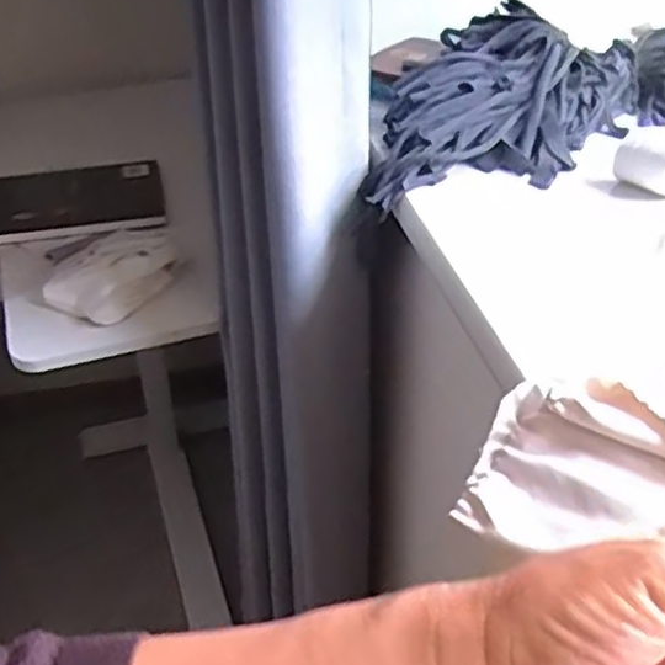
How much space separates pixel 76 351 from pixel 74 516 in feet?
3.132

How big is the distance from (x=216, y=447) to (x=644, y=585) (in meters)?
1.510

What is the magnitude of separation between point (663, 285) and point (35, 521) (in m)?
1.429

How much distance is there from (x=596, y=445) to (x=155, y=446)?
1.382 meters

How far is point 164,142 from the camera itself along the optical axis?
4.726ft

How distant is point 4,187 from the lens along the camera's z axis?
1.147 meters

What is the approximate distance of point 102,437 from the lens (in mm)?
1699

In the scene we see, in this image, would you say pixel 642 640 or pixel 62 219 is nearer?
pixel 642 640

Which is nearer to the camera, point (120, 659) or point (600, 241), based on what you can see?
point (120, 659)

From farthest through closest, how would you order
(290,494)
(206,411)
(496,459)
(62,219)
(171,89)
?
(206,411) → (171,89) → (62,219) → (290,494) → (496,459)

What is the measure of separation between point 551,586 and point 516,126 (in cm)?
53.1

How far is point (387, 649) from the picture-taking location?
0.279 metres

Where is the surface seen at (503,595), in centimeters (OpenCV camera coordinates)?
(5.6, 8.6, 27.4)

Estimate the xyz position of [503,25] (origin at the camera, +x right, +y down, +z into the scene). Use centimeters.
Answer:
(16.7, -30.2, 81.5)

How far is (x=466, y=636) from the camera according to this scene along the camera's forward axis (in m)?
0.273

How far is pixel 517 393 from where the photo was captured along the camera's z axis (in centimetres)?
49.0

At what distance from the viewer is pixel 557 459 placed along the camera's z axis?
17.79 inches

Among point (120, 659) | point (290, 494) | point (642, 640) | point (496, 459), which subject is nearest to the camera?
point (642, 640)

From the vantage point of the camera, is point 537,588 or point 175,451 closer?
point 537,588

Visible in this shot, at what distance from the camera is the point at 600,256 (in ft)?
2.021

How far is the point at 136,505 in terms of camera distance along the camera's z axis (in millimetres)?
1703

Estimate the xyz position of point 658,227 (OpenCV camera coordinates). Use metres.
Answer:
(0.248, -0.081, 0.642)

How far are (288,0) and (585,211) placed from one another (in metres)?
0.285
